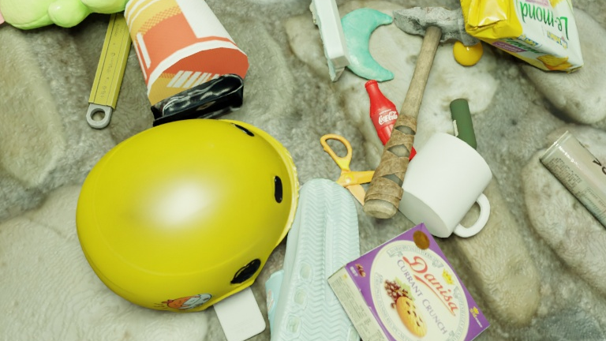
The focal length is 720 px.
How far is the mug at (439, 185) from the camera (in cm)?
87.6
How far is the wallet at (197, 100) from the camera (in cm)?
86.9
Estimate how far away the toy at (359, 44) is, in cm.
96.5
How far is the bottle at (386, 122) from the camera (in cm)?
92.3
